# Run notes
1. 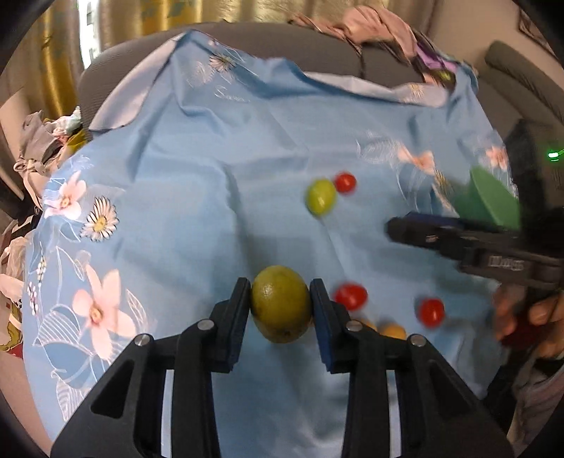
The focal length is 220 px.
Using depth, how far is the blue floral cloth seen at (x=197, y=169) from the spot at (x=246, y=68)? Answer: approximately 29.3 cm
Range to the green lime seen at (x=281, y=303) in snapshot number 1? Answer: approximately 9.8 cm
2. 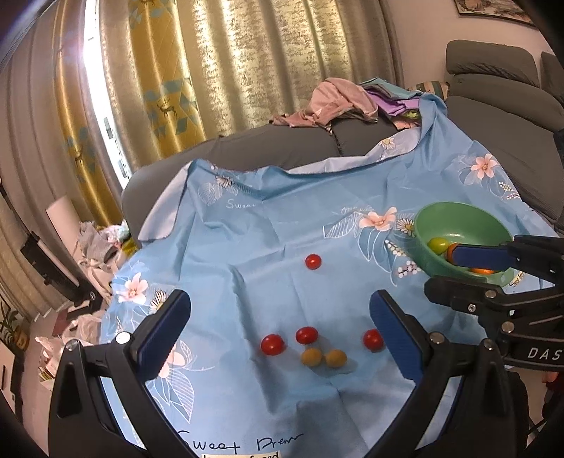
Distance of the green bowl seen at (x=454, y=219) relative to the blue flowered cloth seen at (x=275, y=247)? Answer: approximately 37.1 cm
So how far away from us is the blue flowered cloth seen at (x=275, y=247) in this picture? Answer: approximately 40.9 cm
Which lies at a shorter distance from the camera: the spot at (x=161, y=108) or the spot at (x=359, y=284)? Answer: the spot at (x=359, y=284)
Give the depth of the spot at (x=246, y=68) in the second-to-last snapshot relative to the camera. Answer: approximately 34.8 cm
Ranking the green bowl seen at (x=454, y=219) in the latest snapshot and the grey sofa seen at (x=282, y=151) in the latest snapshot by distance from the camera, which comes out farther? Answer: the grey sofa
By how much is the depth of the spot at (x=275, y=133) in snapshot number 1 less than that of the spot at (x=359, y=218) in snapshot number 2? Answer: 15.5 cm
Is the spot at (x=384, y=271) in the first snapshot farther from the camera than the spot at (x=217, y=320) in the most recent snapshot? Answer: no
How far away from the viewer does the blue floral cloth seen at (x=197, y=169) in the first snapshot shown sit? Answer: approximately 22.1 cm
